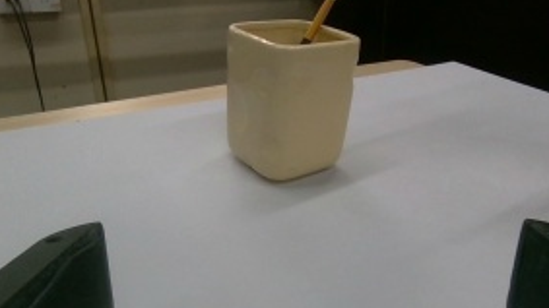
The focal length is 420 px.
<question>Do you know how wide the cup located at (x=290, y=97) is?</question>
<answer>around 9.7 centimetres</answer>
